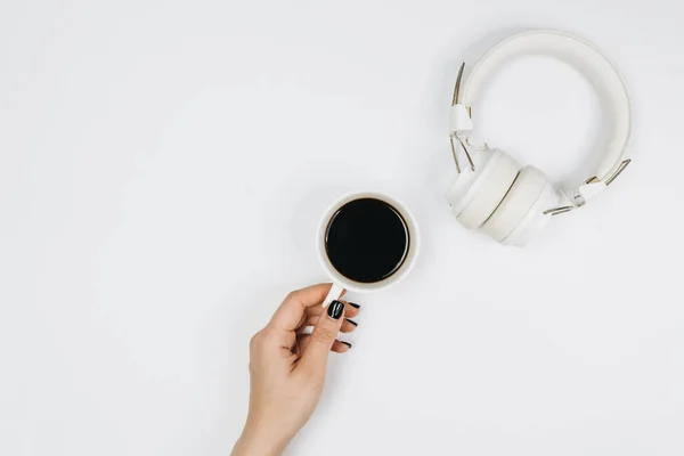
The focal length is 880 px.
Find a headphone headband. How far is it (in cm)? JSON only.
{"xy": [572, 57], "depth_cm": 77.4}
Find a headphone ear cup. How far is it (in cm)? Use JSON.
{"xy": [522, 208], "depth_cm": 72.8}
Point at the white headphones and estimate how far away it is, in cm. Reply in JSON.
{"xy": [502, 174], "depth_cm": 72.9}
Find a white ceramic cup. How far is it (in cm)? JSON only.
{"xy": [358, 285], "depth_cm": 72.6}
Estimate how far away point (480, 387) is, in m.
0.796
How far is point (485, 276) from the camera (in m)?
0.796
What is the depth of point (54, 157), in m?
0.825
